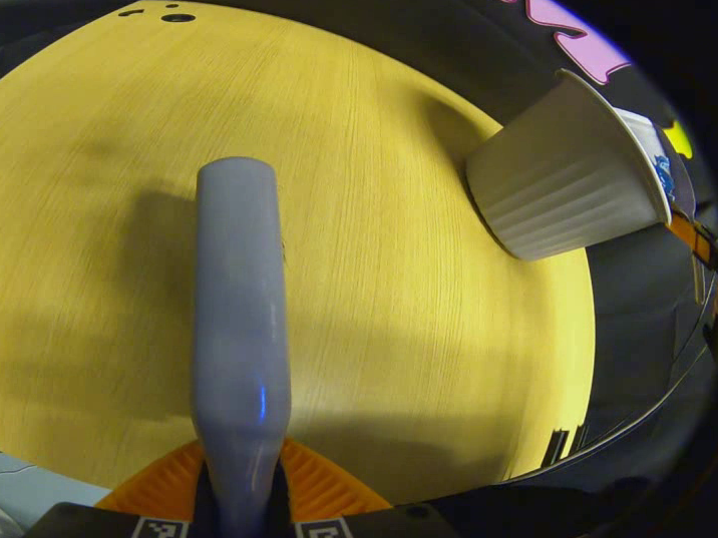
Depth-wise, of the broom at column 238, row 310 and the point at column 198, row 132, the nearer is the broom at column 238, row 310.
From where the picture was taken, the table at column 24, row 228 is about 12.6 cm away.
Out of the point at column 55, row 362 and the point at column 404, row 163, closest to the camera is the point at column 55, row 362.
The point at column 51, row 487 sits 37.1 cm from the camera.
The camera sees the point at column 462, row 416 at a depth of 28.9 cm.
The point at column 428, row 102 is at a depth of 45.3 cm.
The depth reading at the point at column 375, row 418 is 23.3 cm.
